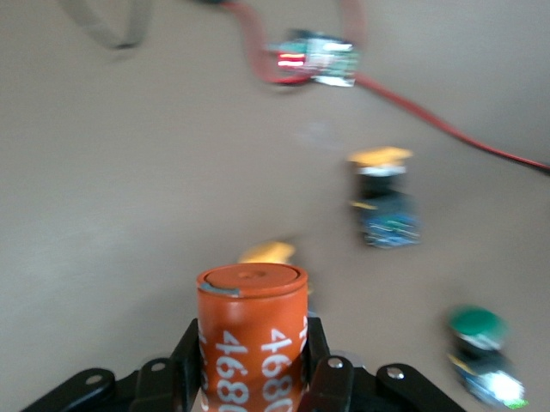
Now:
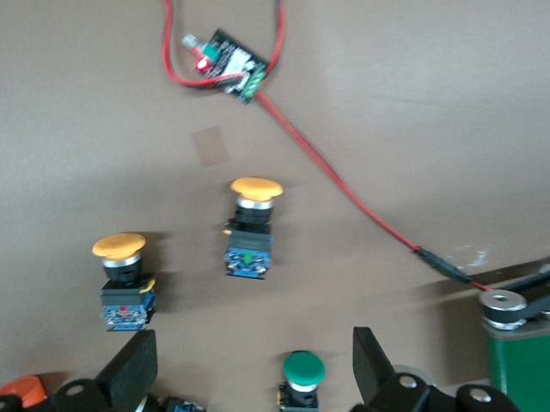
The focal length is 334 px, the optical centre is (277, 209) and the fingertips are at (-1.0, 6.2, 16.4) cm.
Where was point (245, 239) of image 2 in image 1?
[382, 207]
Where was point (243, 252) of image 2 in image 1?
[385, 221]
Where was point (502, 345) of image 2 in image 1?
out of view
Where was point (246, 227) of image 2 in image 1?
[378, 195]
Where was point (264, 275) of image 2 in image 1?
[410, 237]
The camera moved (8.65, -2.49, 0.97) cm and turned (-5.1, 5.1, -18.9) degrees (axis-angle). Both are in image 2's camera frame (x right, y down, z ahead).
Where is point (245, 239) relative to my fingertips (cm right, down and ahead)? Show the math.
Same point in image 1: (382, 207)
Lens distortion: small
Corrected for the turn = (382, 207) rotated by (5.1, -5.1, 18.9) degrees = (351, 207)
Disparity in x = 351 - 245 = 106 px
Pixels from centre = 351 - 277 = 74 px
Depth = (focal length · move right - pixels from centre · move ahead) / disparity = (334 · 8.65 - 74 · 0.97) / 106 = (2889.1 - 71.78) / 106 = 2817.32 / 106 = 26.6 cm
Right of the camera = (x - centre x) · depth / focal length = (245 - 277) · 26.6 / 334 = -2.5 cm
Down from the camera = (y - centre y) · depth / focal length = (239 - 209) · 26.6 / 334 = 2.4 cm
Offset = (right, down, depth) - fingertips = (-2.5, 2.4, 26.6) - (-1.0, 6.2, 16.4) = (-1.5, -3.8, 10.2) cm
Between the fingers? no
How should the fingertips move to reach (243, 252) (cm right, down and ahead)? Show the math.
Same point in image 1: (385, 221)
Lens distortion: small
Corrected for the turn = (385, 221) rotated by (5.1, -5.1, 18.9) degrees = (349, 220)
Disparity in x = 349 - 243 = 106 px
Pixels from centre = 349 - 277 = 72 px
Depth = (focal length · move right - pixels from centre · move ahead) / disparity = (334 · 8.65 - 72 · 0.97) / 106 = (2889.1 - 69.84) / 106 = 2819.26 / 106 = 26.6 cm
Right of the camera = (x - centre x) · depth / focal length = (243 - 277) · 26.6 / 334 = -2.7 cm
Down from the camera = (y - centre y) · depth / focal length = (252 - 209) · 26.6 / 334 = 3.4 cm
Offset = (right, down, depth) - fingertips = (-2.7, 3.4, 26.6) - (-1.0, 6.2, 16.4) = (-1.7, -2.8, 10.2) cm
Between the fingers? no
